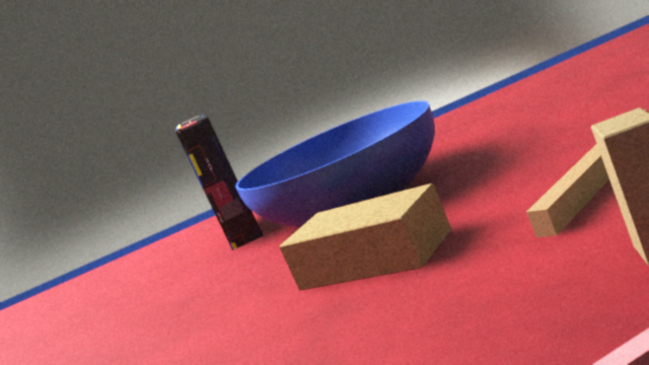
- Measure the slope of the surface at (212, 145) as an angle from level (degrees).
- 90 degrees
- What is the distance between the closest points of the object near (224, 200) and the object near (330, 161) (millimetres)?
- 11 millimeters
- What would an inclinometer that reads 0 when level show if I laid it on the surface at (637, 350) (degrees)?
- 2 degrees
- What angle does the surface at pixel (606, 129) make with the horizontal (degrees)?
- 0 degrees
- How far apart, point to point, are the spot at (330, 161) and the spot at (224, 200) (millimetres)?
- 111 millimeters
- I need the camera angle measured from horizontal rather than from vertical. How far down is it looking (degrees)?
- 11 degrees
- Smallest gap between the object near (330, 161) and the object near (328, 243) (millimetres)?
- 26 millimeters
